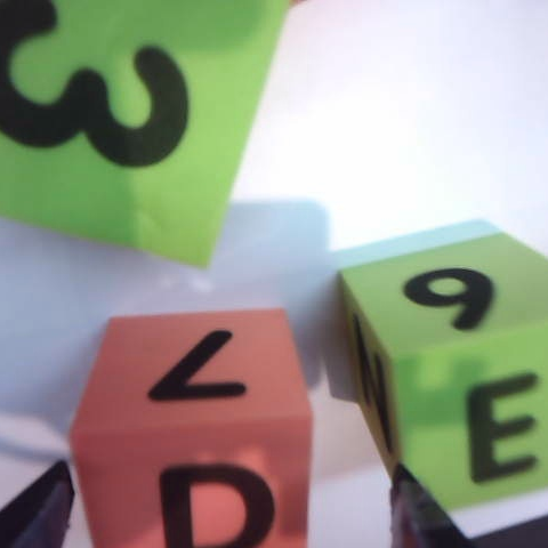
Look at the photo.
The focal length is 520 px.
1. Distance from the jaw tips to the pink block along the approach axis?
0.016 meters
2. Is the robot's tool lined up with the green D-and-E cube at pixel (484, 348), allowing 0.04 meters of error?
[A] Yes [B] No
B
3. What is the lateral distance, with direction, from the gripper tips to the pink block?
left 0.010 meters
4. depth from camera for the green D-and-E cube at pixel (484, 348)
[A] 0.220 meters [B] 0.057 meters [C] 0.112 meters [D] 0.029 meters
C
